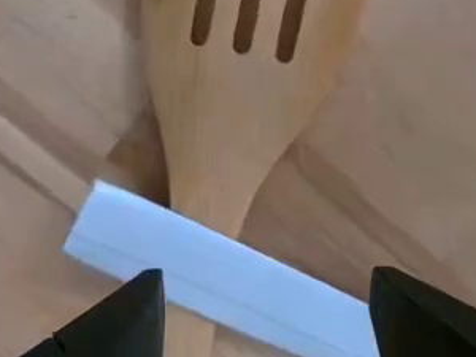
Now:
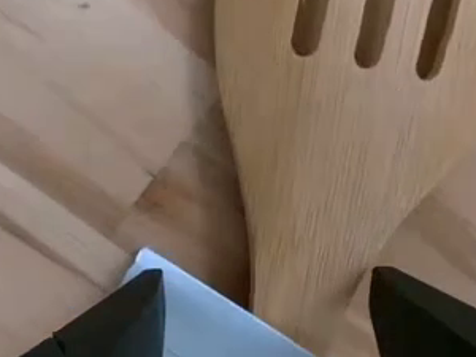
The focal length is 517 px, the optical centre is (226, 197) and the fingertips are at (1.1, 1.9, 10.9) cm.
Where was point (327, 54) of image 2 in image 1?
[214, 44]
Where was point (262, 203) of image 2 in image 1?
[178, 148]
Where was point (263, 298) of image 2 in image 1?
[178, 209]
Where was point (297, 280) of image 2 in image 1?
[201, 201]
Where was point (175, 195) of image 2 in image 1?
[129, 147]
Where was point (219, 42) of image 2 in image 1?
[146, 36]
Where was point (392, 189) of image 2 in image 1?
[264, 139]
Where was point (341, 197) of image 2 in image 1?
[229, 144]
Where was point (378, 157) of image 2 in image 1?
[253, 116]
